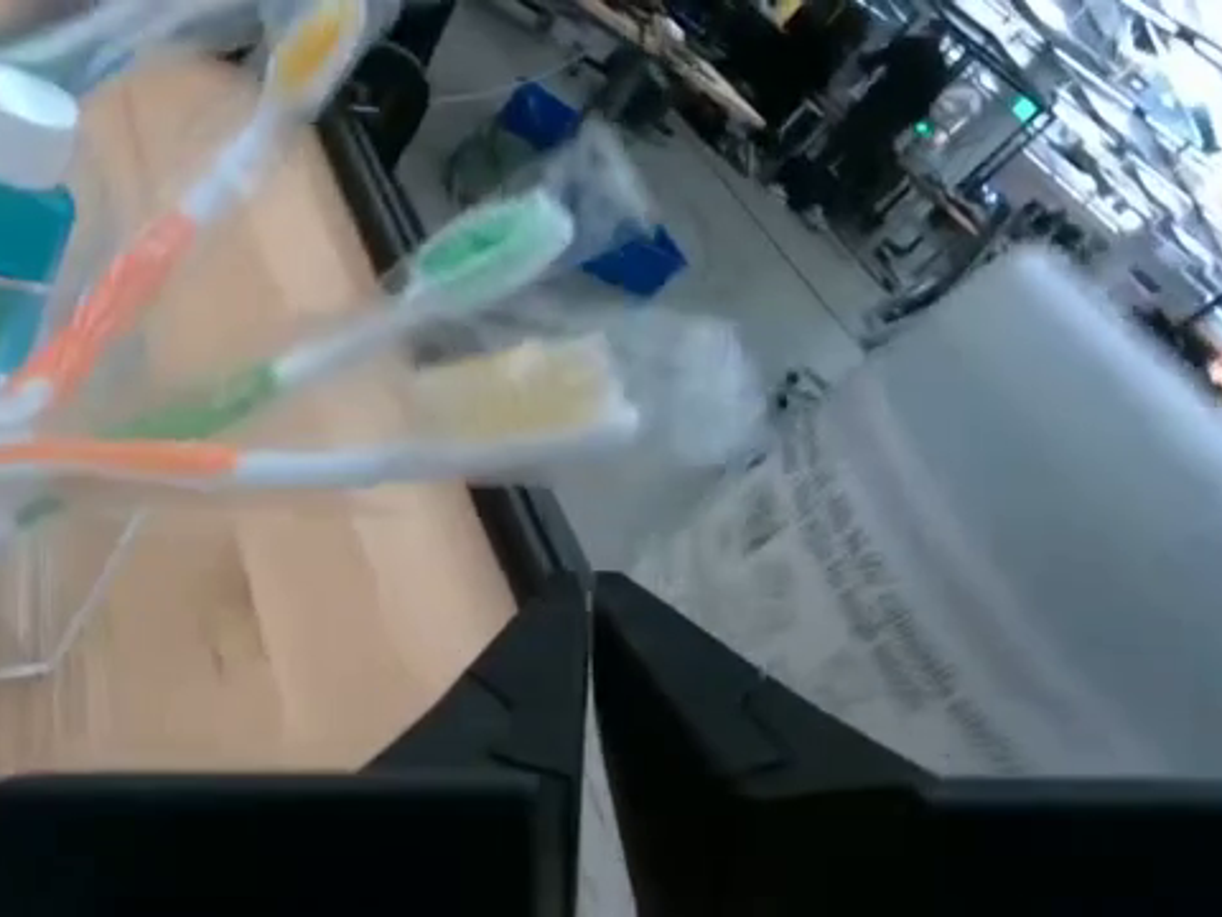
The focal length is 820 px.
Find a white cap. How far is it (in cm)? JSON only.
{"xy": [19, 131], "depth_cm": 19.0}
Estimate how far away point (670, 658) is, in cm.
7.8
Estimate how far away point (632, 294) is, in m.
3.137
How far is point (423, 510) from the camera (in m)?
0.331
